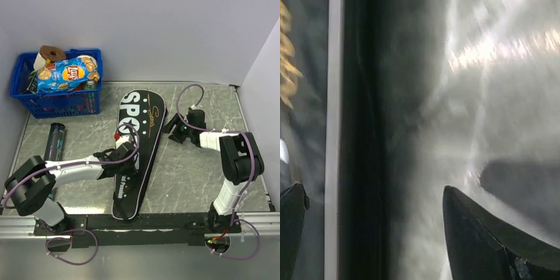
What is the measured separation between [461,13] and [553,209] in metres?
0.086

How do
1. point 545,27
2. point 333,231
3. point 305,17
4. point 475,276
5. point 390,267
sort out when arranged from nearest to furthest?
point 475,276 → point 545,27 → point 305,17 → point 333,231 → point 390,267

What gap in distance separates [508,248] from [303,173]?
141 mm

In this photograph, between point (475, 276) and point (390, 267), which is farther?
point (390, 267)

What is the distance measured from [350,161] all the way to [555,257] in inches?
4.64

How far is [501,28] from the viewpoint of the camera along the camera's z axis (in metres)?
0.134

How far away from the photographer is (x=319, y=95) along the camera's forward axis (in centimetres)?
15.9

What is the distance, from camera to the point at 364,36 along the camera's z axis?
6.52 inches

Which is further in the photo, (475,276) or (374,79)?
(374,79)

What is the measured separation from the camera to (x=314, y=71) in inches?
6.20

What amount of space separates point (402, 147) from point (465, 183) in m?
0.041

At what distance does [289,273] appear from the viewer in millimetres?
122

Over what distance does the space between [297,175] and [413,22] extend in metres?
0.110

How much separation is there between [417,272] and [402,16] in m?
0.141

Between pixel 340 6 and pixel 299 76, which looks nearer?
pixel 340 6

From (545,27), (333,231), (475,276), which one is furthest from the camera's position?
(333,231)

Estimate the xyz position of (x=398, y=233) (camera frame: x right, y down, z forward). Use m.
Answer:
(-0.013, 0.056, 0.201)

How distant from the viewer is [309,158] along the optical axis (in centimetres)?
18.3

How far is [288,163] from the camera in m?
0.207

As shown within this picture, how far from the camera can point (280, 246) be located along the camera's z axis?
0.112m

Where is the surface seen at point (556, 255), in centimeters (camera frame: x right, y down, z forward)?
(3.0, 2.6, 7.8)

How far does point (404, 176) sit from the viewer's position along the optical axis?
187mm

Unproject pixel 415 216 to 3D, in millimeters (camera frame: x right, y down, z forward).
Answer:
(-3, 43, 189)
